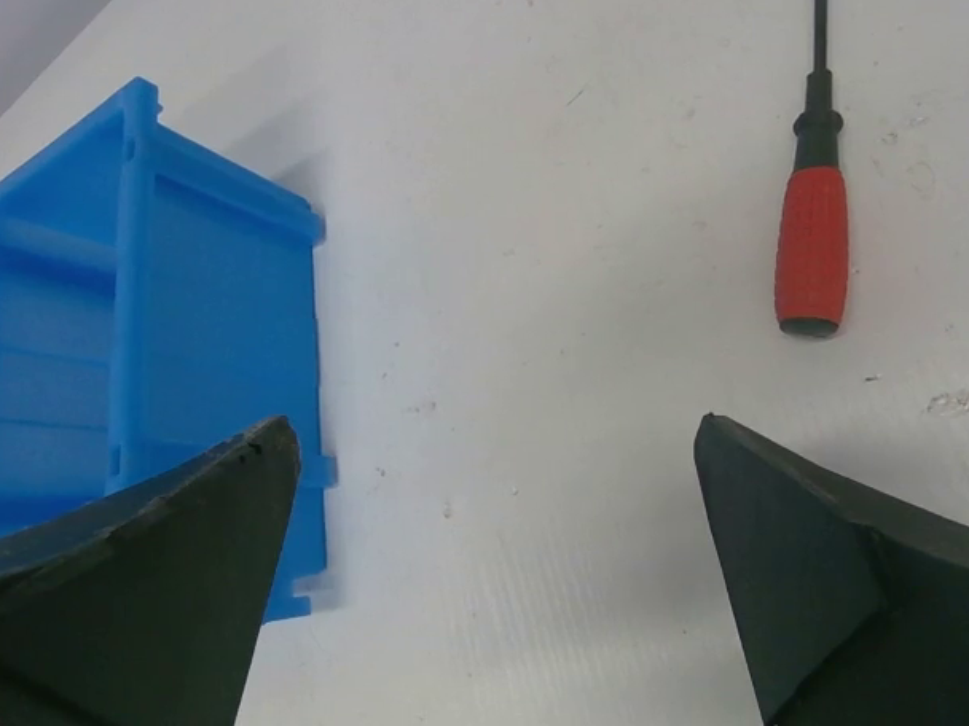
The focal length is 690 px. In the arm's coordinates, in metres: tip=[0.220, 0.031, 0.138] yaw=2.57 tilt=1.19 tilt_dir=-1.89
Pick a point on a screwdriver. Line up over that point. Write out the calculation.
Screwdriver: at (810, 260)
Going straight down, the gripper lands at: (682, 466)
Offset right in the picture ≈ 0.053 m
Offset up in the picture ≈ 0.064 m
Picture right, in the arm's axes = (cos(yaw), sin(yaw)) = (cos(2.57), sin(2.57)) = (-0.841, 0.541)
Picture up, in the arm's axes = (-sin(yaw), cos(yaw)) = (-0.541, -0.841)
Move = offset right × picture right + offset up × picture up = 0.053 × (-0.841, 0.541) + 0.064 × (-0.541, -0.841) = (-0.079, -0.025) m
Target = tip + move = (0.220, 0.031) + (-0.079, -0.025) = (0.141, 0.006) m
Length of the move = √((-0.079)² + (-0.025)²) = 0.083 m
Lined up to begin with (within 0.02 m)? 0.083 ≥ 0.02, so no
